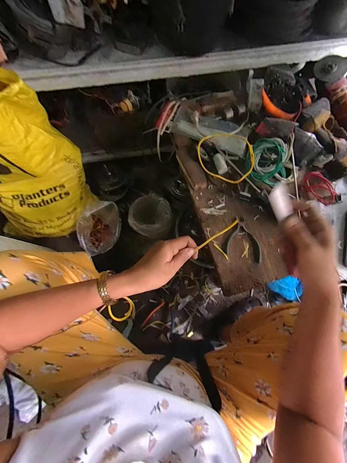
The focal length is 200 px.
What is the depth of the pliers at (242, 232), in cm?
52.2
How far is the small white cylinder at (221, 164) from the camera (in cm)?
57.3
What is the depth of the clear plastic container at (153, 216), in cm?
72.1
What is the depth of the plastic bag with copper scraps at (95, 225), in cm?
71.9
